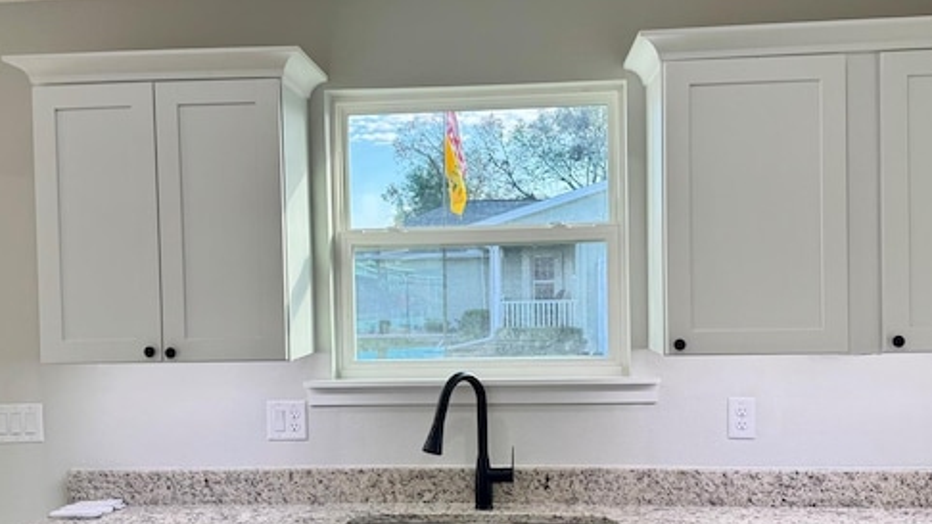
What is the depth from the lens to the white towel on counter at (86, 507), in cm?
230.9
